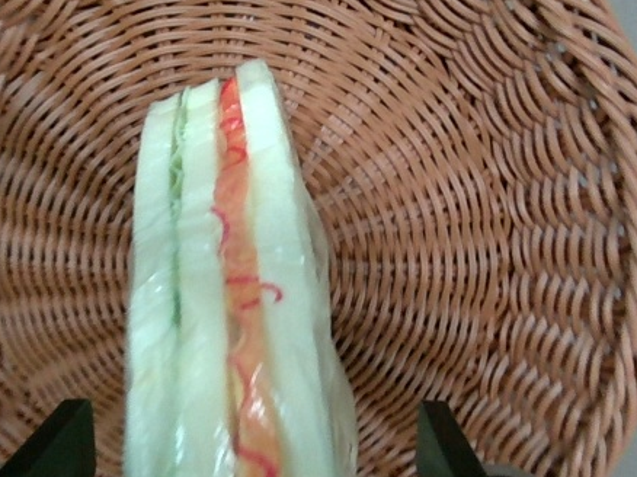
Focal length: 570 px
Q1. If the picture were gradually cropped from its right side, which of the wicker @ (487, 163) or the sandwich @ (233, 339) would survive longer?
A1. the sandwich

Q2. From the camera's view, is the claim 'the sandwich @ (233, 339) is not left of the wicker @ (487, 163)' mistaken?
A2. yes

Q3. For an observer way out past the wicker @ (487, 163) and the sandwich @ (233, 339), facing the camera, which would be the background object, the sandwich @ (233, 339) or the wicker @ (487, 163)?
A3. the sandwich

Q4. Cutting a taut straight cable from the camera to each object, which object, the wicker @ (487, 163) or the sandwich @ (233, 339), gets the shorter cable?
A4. the sandwich

